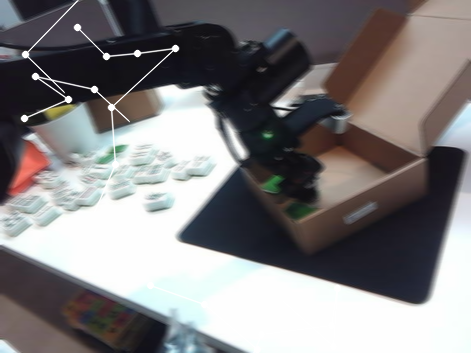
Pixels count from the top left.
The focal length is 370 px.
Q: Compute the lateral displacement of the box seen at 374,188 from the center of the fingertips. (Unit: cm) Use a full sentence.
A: Lining my fingers up with the box seen at 374,188 takes a sideways move of 19.4 cm right.
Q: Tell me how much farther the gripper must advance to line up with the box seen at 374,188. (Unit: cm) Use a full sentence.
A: The approach depth from the fingertips to the box seen at 374,188 is about 32.8 cm.
